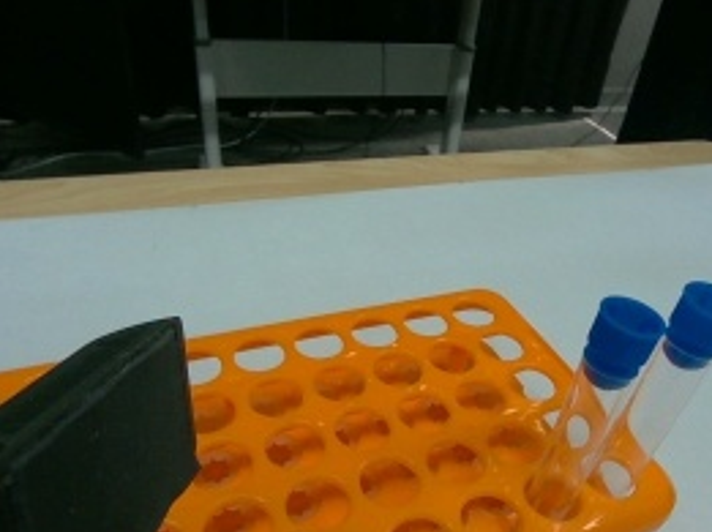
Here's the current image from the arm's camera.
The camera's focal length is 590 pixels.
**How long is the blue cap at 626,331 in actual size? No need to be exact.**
2 cm

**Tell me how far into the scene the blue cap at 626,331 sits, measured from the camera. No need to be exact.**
14 cm

